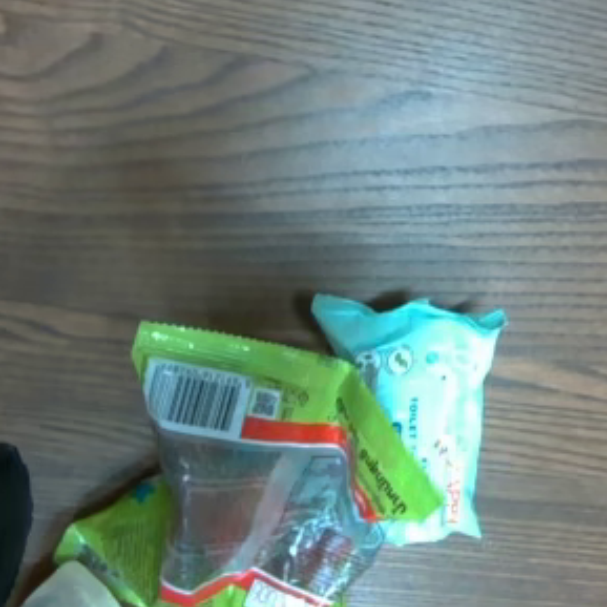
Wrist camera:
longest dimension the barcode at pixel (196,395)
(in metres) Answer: Around 0.034 m long.
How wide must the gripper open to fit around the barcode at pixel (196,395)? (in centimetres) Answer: Just about 2.3 cm.
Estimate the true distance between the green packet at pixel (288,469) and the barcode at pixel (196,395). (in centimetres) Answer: The distance is about 4.7 cm.
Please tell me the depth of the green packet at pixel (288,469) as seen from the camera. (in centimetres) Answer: 25.9 cm.
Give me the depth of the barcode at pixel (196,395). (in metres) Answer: It's 0.244 m away.
